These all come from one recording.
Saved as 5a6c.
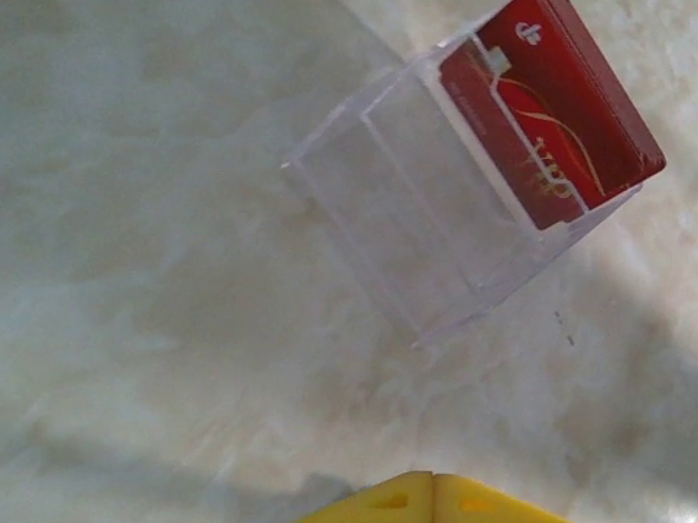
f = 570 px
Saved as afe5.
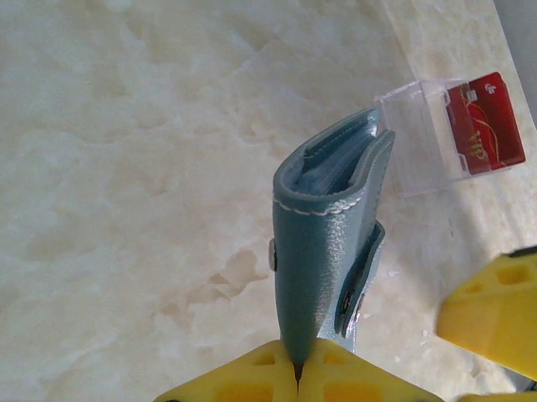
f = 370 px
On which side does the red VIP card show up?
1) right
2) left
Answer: 1
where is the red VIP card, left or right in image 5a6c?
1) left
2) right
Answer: 2
